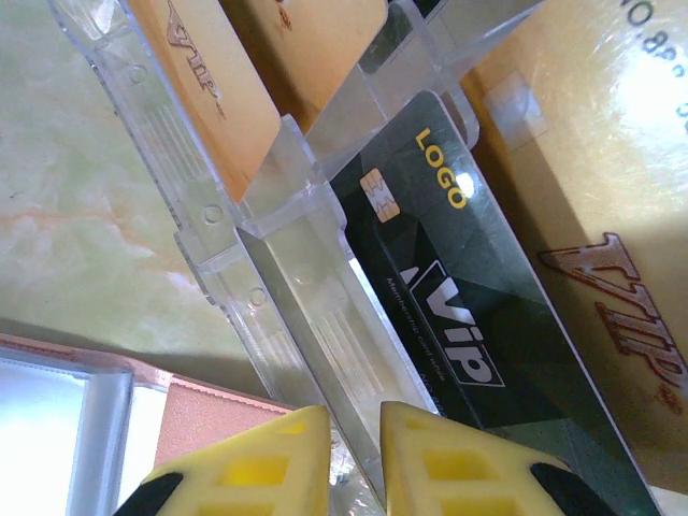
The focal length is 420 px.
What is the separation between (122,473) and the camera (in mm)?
161

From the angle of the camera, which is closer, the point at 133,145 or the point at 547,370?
the point at 547,370

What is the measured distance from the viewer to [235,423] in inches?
6.39

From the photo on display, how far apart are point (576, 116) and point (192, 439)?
0.166 metres

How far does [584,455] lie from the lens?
0.254ft

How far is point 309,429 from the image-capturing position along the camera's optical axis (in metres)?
0.077

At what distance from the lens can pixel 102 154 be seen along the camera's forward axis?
16.4 cm

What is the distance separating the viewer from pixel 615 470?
74mm

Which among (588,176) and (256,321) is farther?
(256,321)

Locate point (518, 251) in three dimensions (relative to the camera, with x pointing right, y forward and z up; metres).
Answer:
(0.030, 0.073, 0.001)

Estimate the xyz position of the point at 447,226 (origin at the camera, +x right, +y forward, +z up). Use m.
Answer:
(0.020, 0.082, 0.006)

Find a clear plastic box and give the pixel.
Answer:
[291, 270]

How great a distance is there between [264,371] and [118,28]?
0.147m

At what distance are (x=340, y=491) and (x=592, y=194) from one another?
148mm

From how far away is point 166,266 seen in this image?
16.5 cm

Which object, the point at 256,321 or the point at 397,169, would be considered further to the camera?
the point at 256,321

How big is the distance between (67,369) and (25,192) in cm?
7.2

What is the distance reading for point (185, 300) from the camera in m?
0.165
